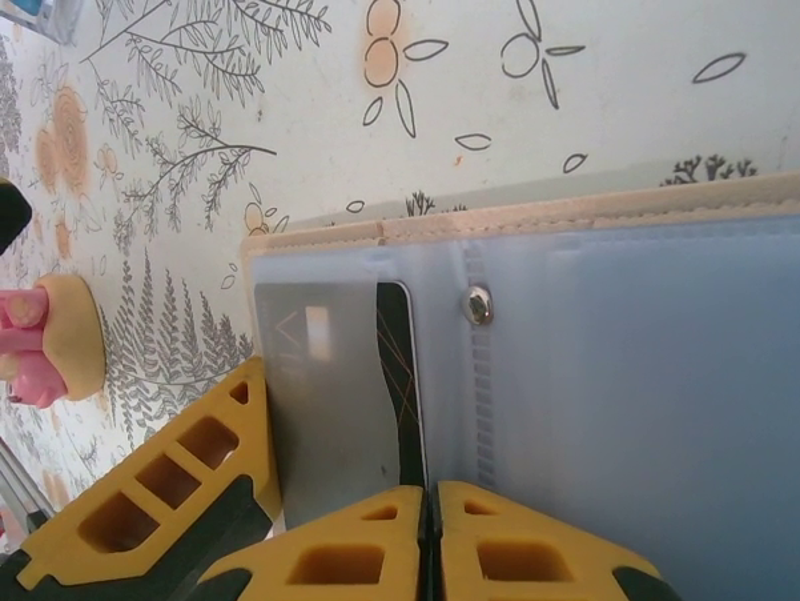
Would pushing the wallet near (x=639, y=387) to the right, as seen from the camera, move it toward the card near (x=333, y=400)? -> no
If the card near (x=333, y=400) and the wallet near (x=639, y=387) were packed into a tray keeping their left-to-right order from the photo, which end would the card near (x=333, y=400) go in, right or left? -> left
